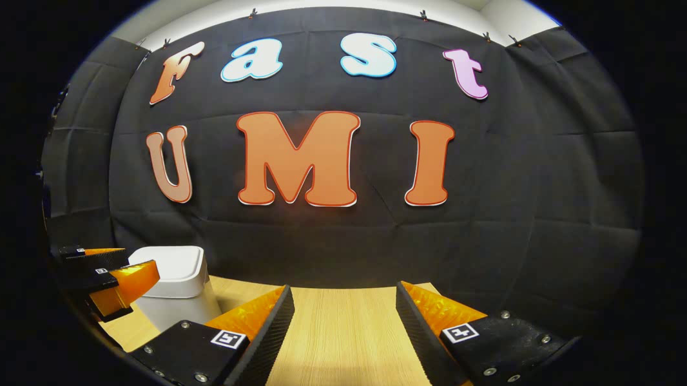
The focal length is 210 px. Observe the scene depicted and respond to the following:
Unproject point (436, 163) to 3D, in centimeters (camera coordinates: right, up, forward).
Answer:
(27.6, 10.0, 56.4)

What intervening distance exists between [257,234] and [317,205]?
0.231 metres

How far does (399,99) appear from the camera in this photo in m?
0.522

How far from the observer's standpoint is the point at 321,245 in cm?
62.2

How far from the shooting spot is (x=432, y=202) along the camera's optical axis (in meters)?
0.593

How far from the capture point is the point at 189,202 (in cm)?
57.1

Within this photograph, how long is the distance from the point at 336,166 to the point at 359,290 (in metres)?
0.491

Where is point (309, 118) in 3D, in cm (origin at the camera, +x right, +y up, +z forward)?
(-9.2, 23.3, 53.4)

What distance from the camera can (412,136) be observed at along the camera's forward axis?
548mm

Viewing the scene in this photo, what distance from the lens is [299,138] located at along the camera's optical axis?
545mm

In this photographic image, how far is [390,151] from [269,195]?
0.377 meters

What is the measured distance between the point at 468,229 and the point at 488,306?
1.938 ft

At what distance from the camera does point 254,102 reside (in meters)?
0.523

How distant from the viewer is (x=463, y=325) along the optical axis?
6.4cm

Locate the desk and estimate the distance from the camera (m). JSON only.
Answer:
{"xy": [342, 339], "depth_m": 0.393}
